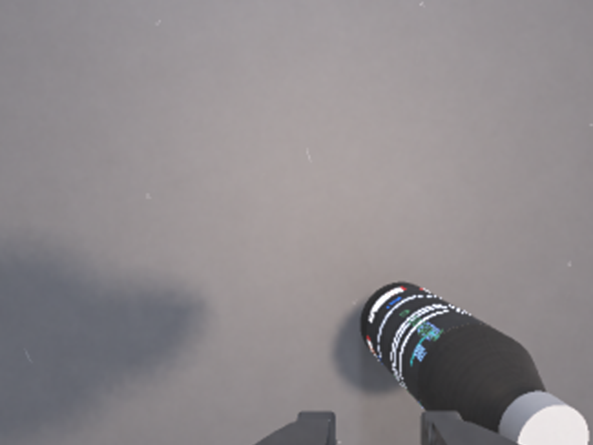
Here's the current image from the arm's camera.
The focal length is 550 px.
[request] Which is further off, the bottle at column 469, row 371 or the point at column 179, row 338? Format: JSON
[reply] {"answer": "point at column 179, row 338"}
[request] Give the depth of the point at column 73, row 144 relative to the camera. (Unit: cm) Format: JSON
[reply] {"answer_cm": 31.9}
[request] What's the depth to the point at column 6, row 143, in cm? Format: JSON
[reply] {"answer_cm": 31.3}
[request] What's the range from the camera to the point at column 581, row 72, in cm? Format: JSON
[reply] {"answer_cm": 36.5}
